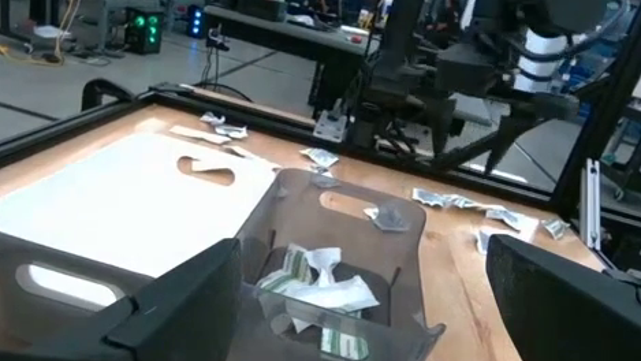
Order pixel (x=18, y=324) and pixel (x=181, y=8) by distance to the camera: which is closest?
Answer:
Pixel (x=18, y=324).
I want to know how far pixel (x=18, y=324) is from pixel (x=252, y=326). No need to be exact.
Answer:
14 cm.
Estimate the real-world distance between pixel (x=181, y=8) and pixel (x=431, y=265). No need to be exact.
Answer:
485 cm.
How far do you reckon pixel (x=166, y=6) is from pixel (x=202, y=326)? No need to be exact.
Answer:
490 cm.
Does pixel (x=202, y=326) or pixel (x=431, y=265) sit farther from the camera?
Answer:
Pixel (x=431, y=265).
